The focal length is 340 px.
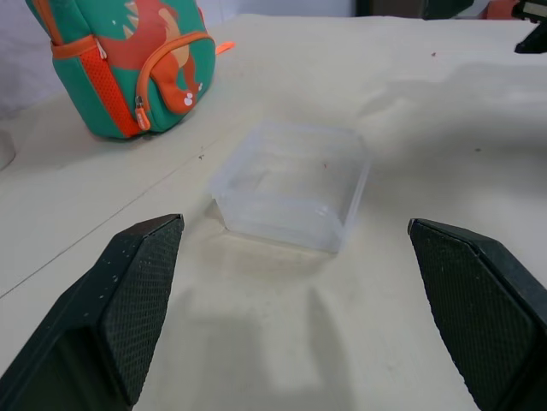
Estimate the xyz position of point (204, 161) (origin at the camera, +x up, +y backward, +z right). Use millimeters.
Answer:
(49, -370, -73)

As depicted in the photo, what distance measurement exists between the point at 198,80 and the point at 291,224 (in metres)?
0.307

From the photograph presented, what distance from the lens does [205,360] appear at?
0.652ft

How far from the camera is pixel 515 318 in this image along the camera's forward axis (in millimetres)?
61

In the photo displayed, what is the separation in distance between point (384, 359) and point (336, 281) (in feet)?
0.189

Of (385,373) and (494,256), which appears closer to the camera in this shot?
(494,256)

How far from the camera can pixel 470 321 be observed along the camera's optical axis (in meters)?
0.072

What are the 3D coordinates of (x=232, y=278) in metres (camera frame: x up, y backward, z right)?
(-0.051, -0.242, -0.028)

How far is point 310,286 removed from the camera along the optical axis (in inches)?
8.98

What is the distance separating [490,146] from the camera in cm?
31.4

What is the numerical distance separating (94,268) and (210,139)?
0.351 metres

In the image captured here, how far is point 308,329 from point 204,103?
388 millimetres

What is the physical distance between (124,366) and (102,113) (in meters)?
0.401

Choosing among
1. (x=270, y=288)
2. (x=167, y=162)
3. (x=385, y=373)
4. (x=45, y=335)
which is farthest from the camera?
(x=167, y=162)

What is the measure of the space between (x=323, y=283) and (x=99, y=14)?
0.359m

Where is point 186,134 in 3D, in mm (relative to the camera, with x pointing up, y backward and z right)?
(90, -426, -106)

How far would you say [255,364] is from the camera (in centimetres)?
19.3

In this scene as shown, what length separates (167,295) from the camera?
8.8cm

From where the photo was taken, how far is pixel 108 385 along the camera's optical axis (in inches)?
2.49

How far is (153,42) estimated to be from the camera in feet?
1.350

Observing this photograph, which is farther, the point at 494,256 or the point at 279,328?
the point at 279,328

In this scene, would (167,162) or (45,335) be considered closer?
(45,335)

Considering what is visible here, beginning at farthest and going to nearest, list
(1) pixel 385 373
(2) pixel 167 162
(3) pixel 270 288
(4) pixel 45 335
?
1. (2) pixel 167 162
2. (3) pixel 270 288
3. (1) pixel 385 373
4. (4) pixel 45 335
